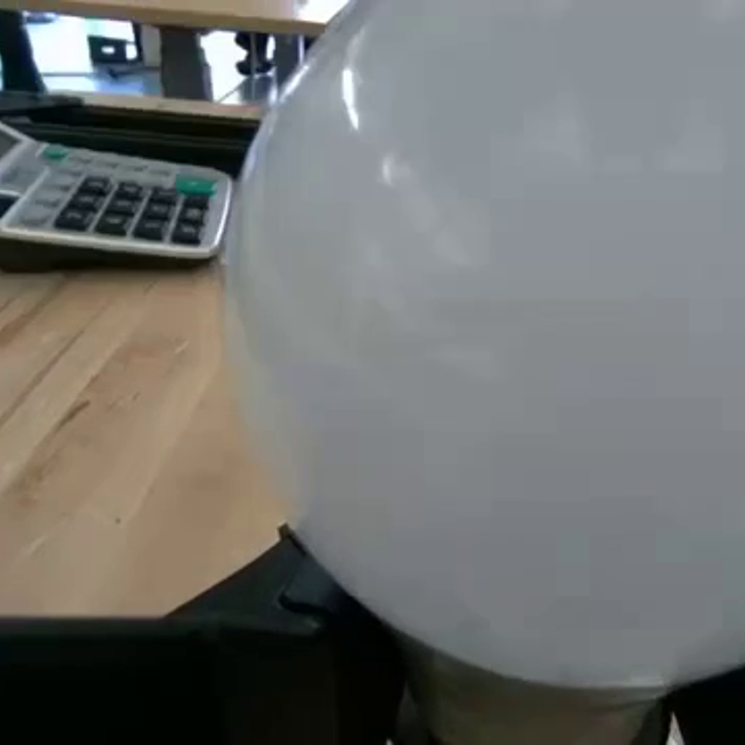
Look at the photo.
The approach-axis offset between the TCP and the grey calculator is 169 millimetres.
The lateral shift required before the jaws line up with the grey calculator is 168 millimetres left.
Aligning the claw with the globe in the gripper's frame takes 2 millimetres right and 41 millimetres up.
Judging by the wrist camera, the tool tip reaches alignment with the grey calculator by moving up.
